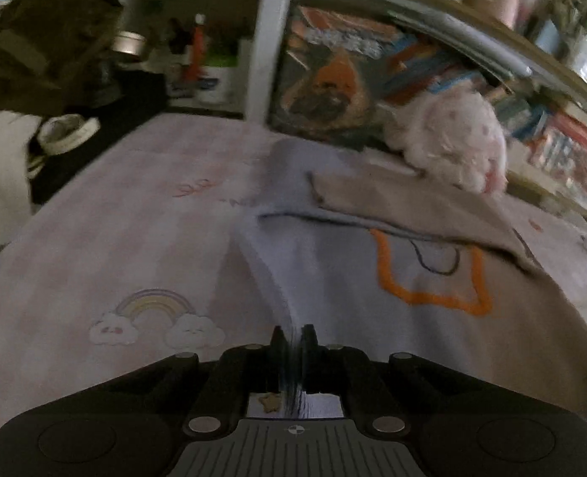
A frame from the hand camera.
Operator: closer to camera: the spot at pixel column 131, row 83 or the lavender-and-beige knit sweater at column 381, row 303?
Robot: The lavender-and-beige knit sweater at column 381, row 303 is closer.
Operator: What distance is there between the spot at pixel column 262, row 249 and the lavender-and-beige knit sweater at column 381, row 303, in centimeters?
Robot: I get 11.2 centimeters.
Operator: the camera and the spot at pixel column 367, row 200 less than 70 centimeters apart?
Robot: Yes
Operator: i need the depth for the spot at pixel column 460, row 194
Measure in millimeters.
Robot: The spot at pixel column 460, row 194 sits about 451 millimeters away.
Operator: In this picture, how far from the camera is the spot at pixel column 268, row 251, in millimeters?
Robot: That's 274 millimeters.
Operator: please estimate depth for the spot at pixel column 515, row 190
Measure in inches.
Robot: Estimated at 23.3 inches.
